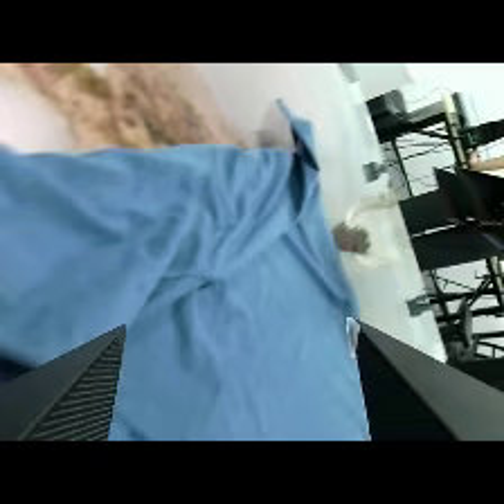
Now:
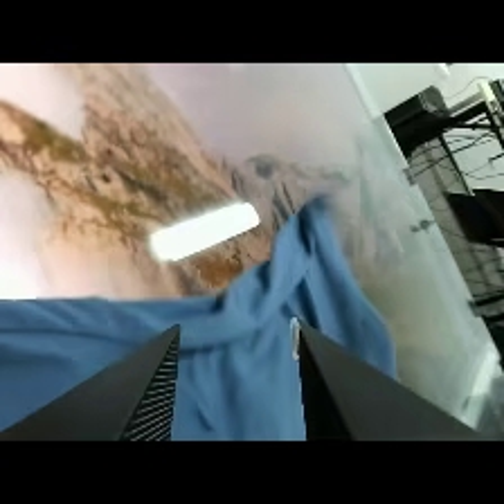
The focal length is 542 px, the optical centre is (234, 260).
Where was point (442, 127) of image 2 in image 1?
[400, 131]
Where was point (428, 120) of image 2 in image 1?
[390, 121]
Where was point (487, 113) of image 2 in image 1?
[445, 124]
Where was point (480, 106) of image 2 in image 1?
[439, 116]
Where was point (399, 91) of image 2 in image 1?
[368, 89]
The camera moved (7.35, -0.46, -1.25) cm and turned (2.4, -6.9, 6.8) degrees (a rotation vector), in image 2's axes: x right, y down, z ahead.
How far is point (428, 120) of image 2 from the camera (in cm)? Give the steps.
In image 1: (390, 121)
Lens distortion: small
Without the rotation = (390, 121) rotated by (-2.4, 6.9, -6.8) degrees = (444, 118)
Disparity in x = 444 − 428 = 16 px
Pixels from centre = 444 − 234 = 210 px
Depth = (focal length × move right − pixels from centre × move ahead) ÷ disparity = (542 × 7.35 − 210 × (-1.25)) ÷ 16 = (3983.7 − (-262.5)) ÷ 16 = 4246.2 ÷ 16 = 265.4 cm
